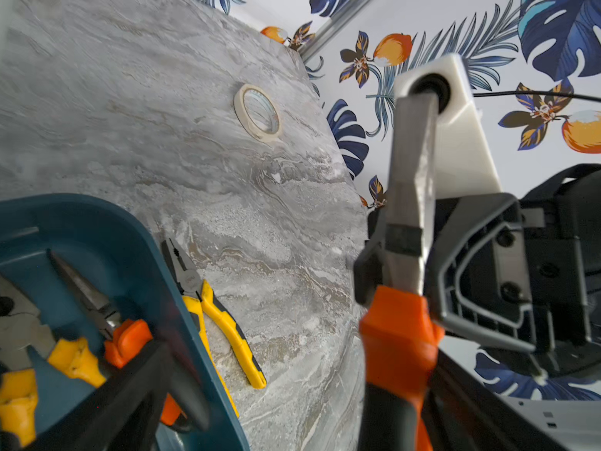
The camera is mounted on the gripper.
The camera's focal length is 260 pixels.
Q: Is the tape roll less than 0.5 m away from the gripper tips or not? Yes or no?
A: Yes
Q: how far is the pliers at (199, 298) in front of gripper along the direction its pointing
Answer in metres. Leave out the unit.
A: 0.126
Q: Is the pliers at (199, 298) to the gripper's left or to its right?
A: left
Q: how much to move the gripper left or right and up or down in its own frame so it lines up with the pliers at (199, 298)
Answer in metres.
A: 0.088 to the left; 0.095 down
